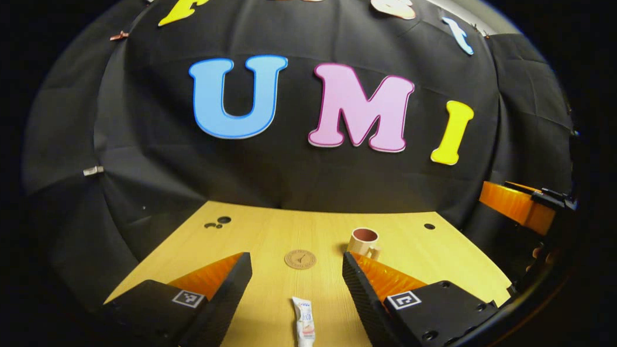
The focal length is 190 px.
<question>At which pixel can you see the round cork coaster, and how far away, in inches?</question>
<answer>x=300, y=259, 18.6 inches</answer>
<question>How far does the camera sit from point x=190, y=297 (inches)?</question>
<answer>2.3 inches</answer>
<question>Report the depth value at the handled ceramic cup seen at x=364, y=242. In inches, please.</question>
<answer>17.7 inches</answer>
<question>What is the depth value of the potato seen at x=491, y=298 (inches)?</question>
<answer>No potato in view, so I can't say.</answer>
<question>Where in the image do you see the pale wooden worktop, and how far from the camera (in inches)?</question>
<answer>x=276, y=226, 24.4 inches</answer>
